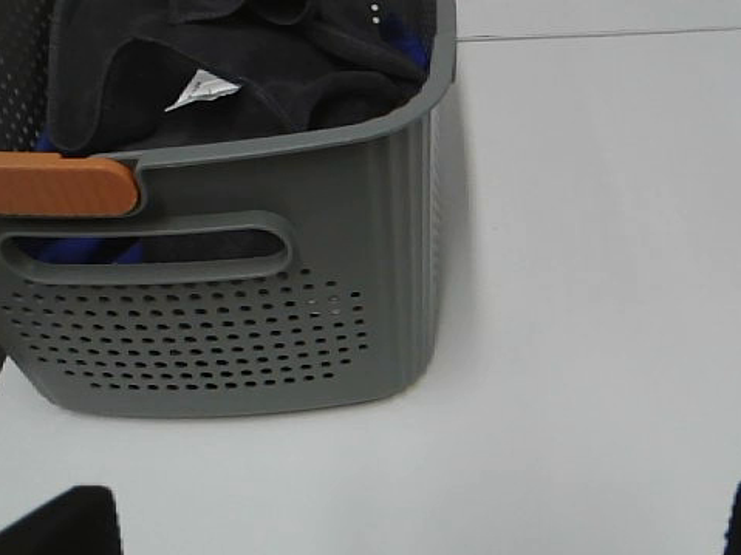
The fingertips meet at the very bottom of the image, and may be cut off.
Q1. How far away is the grey basket at (228, 331) from the hand's fingertips?
A1. ~0.266m

Q2. Which way is the small white tag at (203, 87) from the fingertips, left or right, and how far?
A2. left 0.115m

Q3. Sideways adjustment for the dark towel at (243, 64)?
A3. left 0.105m

Q4. Could you estimate how far the dark towel at (243, 64) is from the camera?
A4. ~0.470m

